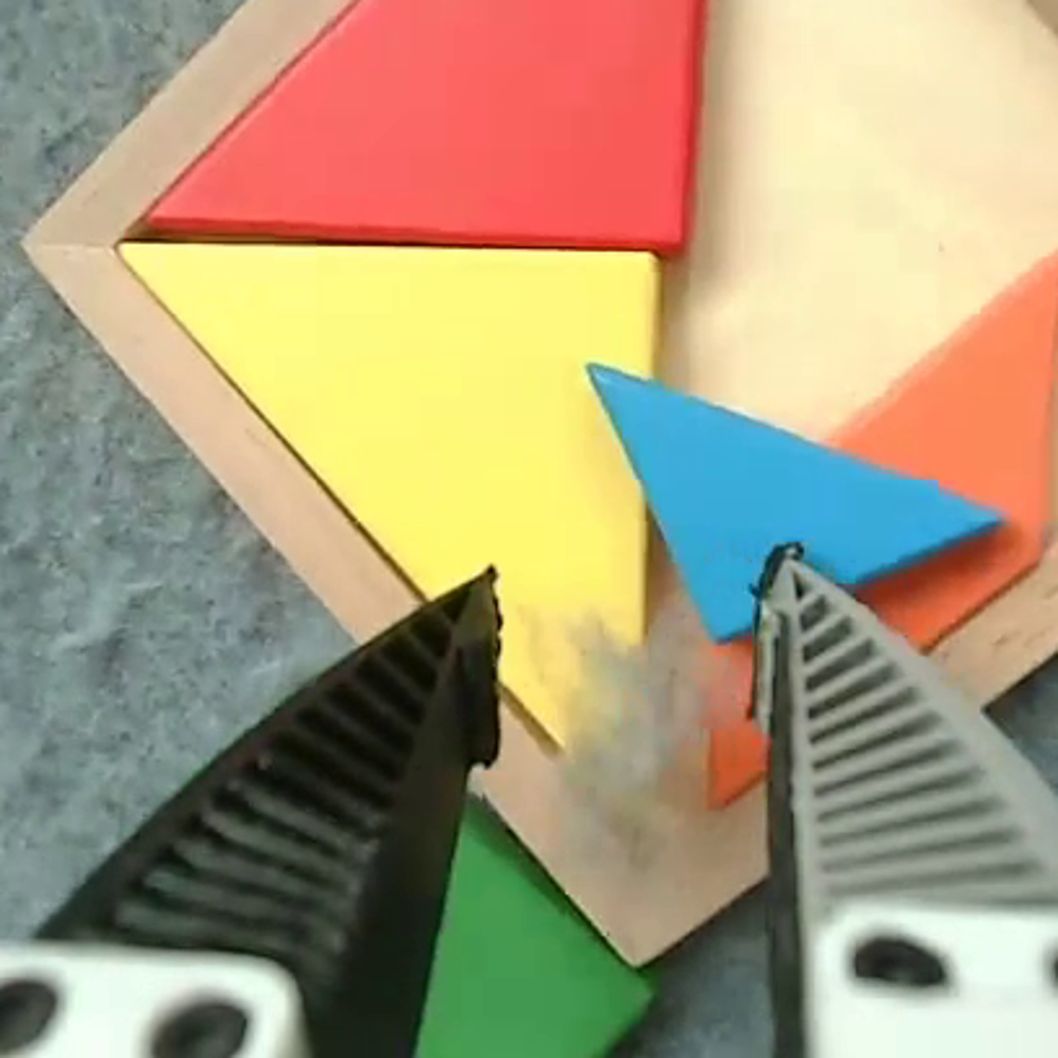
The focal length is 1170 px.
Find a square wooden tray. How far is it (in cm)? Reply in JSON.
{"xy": [960, 81], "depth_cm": 13.5}
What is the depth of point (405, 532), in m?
0.14
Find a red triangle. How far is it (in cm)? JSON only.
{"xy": [499, 99], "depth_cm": 13.8}
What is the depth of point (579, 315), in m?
0.14
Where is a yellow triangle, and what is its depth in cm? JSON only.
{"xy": [418, 372], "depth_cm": 14.1}
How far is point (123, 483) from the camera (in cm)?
15.9
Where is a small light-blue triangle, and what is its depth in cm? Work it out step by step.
Position in the image: (740, 488)
Edges: (725, 639), (797, 436)
Size in pixels = sqrt((797 - 725)**2 + (639 - 436)**2) = 215 px
Physical size ~ 2.4 cm
Distance from the camera = focal length * physical size / size in pixels = 1170 * 2.4 / 215 = 13.1 cm
